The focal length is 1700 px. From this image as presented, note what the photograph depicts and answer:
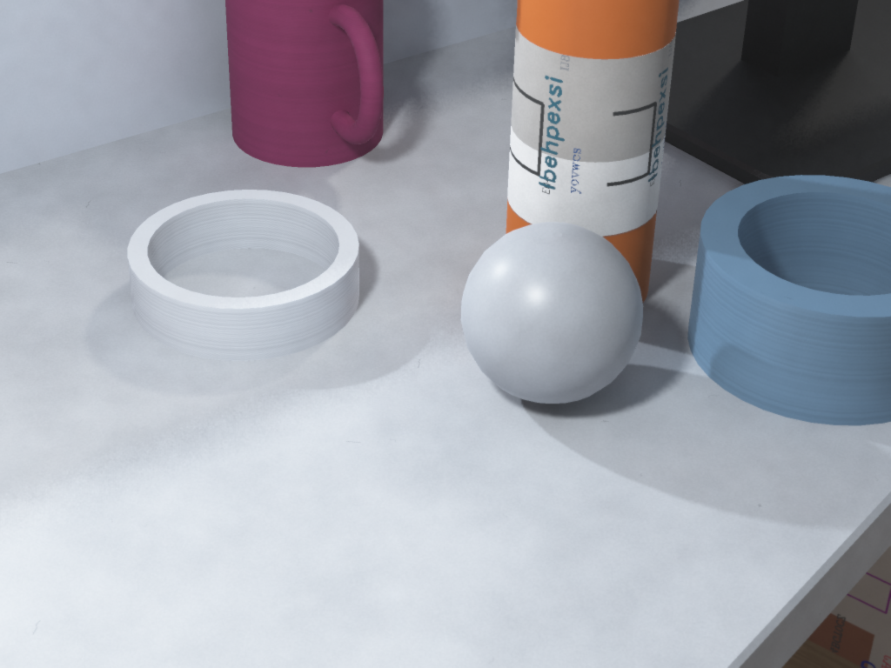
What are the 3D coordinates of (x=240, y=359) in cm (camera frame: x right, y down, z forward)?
(-7.9, 1.0, 65.2)

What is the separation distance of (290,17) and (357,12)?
3.1 cm

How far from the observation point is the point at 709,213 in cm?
65.8

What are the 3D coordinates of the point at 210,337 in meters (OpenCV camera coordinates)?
(-0.090, 0.001, 0.647)

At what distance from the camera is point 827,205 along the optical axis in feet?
2.223

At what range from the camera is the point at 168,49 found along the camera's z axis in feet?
2.600

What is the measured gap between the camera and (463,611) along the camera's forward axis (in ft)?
1.772

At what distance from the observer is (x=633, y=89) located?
2.049 feet

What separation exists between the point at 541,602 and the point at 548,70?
0.654 feet

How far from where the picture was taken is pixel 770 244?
683mm

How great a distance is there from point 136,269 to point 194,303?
0.115ft

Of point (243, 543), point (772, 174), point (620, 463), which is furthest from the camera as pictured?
point (772, 174)

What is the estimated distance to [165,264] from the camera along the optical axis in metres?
0.700

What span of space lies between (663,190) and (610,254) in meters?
0.172

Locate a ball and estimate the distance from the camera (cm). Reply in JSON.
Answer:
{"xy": [552, 312], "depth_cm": 59.1}

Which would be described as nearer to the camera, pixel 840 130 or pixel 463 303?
pixel 463 303

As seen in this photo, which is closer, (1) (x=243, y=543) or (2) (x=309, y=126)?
(1) (x=243, y=543)

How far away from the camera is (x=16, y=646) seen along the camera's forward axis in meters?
0.523
